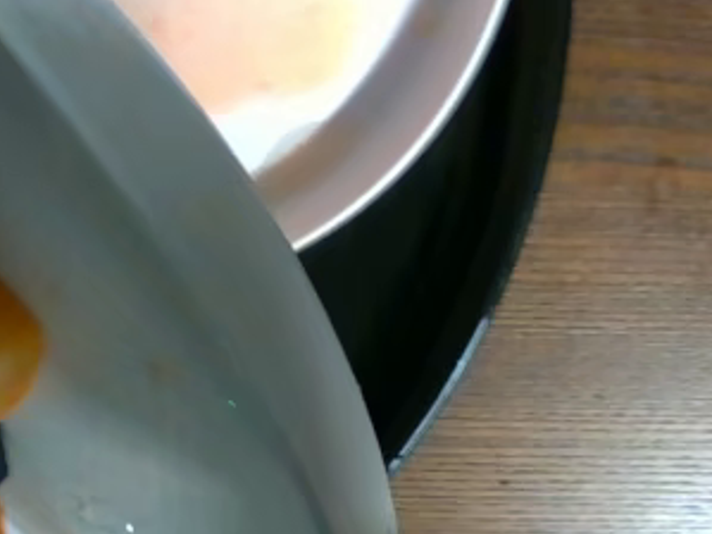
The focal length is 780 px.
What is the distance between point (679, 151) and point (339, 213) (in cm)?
8.9

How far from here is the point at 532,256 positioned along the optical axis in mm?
198

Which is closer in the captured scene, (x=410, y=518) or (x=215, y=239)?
(x=215, y=239)

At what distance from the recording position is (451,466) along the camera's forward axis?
20.5 cm

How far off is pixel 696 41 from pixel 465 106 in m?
0.061

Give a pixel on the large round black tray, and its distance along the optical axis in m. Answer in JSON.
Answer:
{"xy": [498, 222], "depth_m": 0.179}

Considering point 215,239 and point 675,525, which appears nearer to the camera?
point 215,239

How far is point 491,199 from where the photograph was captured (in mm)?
181

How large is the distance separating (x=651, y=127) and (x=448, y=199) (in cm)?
5.5

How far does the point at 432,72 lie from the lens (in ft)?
0.589

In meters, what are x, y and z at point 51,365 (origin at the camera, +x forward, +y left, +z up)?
(0.125, 0.049, -0.016)

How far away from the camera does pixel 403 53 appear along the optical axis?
18.5cm

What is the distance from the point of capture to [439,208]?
19.0 centimetres

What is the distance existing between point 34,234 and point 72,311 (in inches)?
0.50

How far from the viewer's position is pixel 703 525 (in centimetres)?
20.7

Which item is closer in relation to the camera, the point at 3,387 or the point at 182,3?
the point at 3,387

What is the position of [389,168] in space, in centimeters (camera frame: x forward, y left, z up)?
(18.0, -0.8, 2.3)

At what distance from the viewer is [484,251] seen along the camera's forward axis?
0.594 ft
